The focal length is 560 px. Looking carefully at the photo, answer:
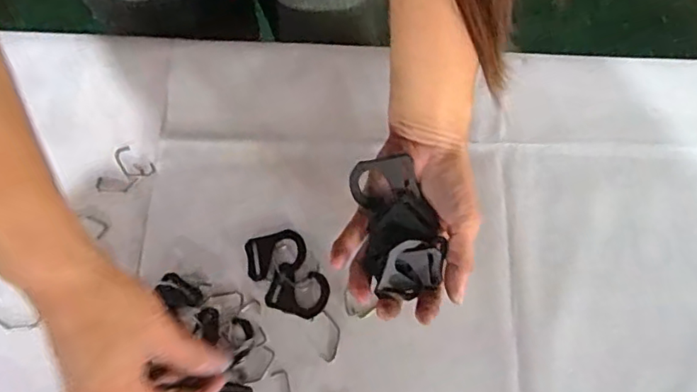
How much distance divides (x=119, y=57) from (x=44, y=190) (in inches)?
8.75

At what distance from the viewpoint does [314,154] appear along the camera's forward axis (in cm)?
45.3

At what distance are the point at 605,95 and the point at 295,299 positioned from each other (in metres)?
0.300

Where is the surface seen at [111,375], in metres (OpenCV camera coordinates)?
(-0.121, 0.093, 0.305)

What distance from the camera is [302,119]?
46.3 cm

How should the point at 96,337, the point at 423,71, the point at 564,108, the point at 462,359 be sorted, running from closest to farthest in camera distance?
the point at 96,337 < the point at 423,71 < the point at 462,359 < the point at 564,108

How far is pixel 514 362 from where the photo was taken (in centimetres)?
39.3

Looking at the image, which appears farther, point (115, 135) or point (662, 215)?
point (115, 135)

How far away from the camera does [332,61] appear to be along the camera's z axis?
0.474m

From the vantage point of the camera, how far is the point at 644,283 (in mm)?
393

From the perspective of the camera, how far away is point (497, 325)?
403mm

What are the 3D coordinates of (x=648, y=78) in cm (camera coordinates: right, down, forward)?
(25.2, -9.9, 44.4)

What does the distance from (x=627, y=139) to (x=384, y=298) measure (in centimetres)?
24.6

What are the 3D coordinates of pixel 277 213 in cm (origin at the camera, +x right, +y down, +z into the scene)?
(-5.3, 1.4, 44.4)

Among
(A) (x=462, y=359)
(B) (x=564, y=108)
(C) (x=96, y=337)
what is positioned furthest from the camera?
(B) (x=564, y=108)

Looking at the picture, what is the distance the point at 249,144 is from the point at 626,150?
30.6 cm

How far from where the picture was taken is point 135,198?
0.459m

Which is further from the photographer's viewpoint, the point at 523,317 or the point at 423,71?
the point at 523,317

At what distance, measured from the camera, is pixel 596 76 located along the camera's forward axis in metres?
0.446

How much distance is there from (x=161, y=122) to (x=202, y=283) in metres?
0.137

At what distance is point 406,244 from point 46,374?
27.7 centimetres

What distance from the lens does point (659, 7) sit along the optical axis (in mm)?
1222

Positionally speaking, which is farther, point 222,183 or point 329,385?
point 222,183
